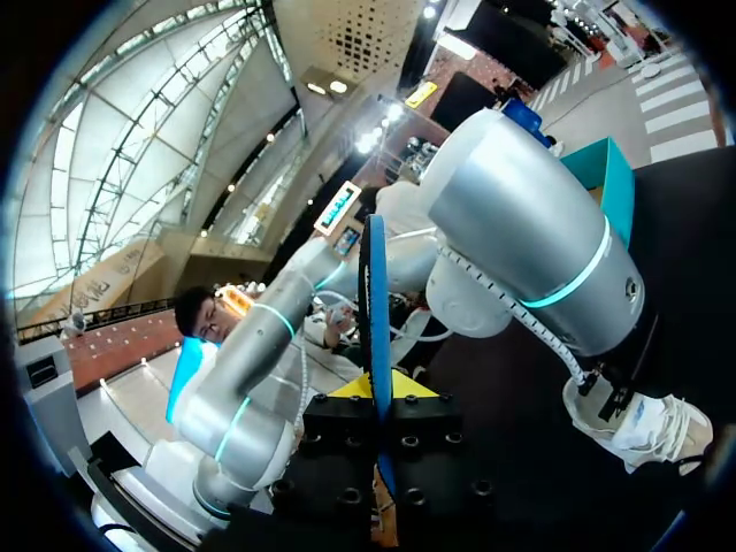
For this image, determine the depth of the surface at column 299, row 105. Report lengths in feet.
15.7 ft
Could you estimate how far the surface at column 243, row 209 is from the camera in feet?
17.9 ft
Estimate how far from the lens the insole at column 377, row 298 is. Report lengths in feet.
0.3 ft
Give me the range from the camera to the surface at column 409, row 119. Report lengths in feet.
17.4 ft
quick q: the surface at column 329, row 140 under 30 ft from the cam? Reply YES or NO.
YES
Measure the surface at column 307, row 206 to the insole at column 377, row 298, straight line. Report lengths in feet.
25.6 ft
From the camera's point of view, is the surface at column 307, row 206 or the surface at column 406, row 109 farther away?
the surface at column 307, row 206
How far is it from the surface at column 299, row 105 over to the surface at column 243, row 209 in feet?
10.4 ft
